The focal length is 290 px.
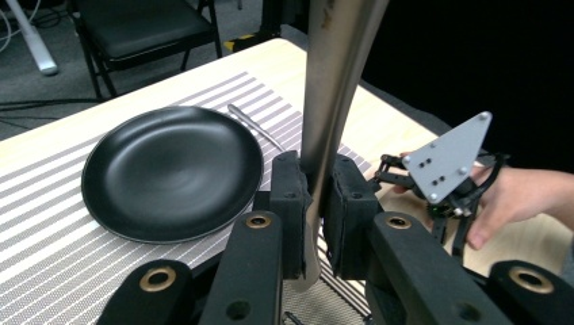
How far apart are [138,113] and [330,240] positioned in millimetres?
437

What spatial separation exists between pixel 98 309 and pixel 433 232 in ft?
1.111

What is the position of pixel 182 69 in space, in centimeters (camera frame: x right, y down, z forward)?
(-52.9, -46.8, 147.6)

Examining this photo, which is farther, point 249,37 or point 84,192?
point 249,37

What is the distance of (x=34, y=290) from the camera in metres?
0.280

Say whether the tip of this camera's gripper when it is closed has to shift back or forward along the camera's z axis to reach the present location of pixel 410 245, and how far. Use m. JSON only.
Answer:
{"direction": "back", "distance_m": 0.050}

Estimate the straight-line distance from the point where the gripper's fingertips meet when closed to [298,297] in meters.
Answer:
0.233

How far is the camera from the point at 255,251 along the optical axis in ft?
0.201

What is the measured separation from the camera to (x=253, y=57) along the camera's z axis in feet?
1.870

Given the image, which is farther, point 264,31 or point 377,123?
point 264,31

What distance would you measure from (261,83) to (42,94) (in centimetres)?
130.9

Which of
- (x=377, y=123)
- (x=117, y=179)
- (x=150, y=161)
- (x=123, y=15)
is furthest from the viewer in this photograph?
(x=123, y=15)

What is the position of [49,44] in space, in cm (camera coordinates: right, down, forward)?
(-124.4, -62.2, 152.6)

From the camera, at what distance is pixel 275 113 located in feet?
1.559

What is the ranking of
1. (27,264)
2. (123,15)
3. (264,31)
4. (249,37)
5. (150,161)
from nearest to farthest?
(27,264) < (150,161) < (123,15) < (264,31) < (249,37)

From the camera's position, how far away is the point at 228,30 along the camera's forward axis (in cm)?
178.5

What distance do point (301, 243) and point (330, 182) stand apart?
2.2 centimetres

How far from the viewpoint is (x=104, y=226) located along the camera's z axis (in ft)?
0.982

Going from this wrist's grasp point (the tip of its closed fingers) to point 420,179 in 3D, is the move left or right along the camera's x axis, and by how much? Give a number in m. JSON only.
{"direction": "right", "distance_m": 0.115}

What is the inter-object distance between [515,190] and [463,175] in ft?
0.299

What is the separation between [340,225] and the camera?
0.082 metres

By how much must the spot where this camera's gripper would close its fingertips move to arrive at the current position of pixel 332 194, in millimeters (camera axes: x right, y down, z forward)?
(4, 2, -24)

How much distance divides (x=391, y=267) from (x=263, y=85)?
0.485 metres

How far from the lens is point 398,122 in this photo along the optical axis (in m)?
0.496

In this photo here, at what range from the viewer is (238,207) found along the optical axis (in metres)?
0.336

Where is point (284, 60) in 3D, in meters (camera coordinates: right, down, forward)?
(-0.004, -0.201, 0.575)

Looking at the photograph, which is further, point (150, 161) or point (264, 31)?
point (264, 31)
